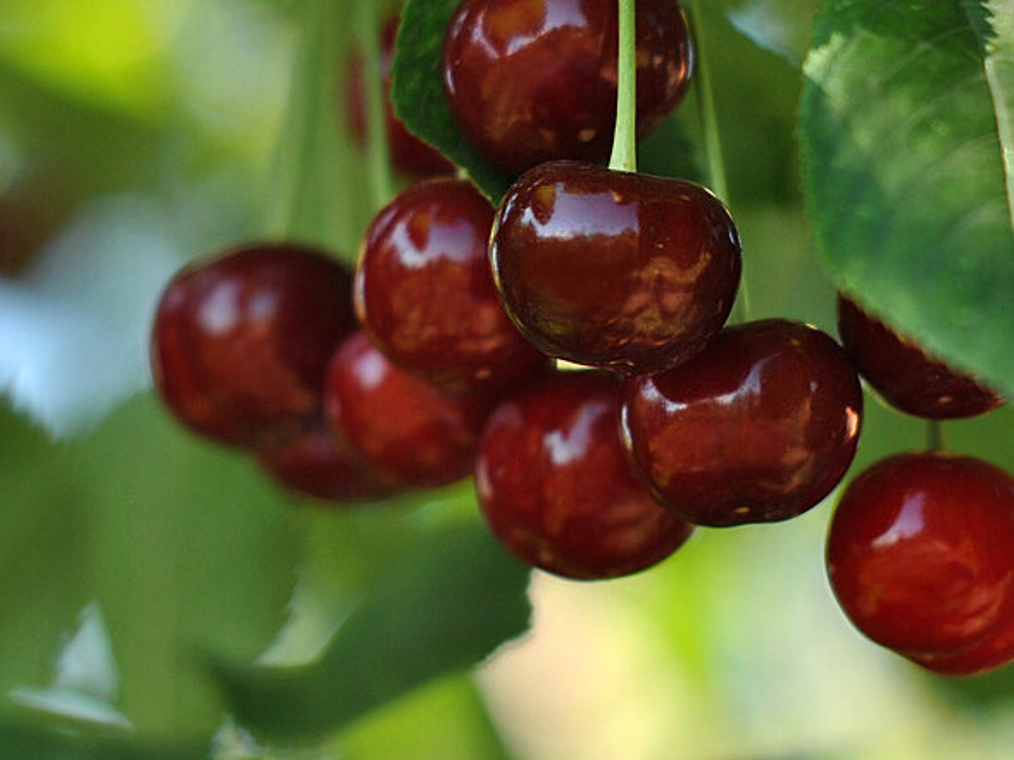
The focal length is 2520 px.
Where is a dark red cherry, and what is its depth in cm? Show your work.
Pixel: (559, 57)
Opposite edges: (450, 102), (678, 7)
Span in the image = sqrt((678 - 450)**2 + (102 - 7)**2) = 247 px
Actual span ~ 2.2 cm
Distance from the camera = focal length * actual span / span in the image = 2520 * 2.2 / 247 = 22.4 cm
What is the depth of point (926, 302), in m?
0.19
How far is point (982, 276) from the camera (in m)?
0.19
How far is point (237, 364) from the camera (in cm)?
28.1
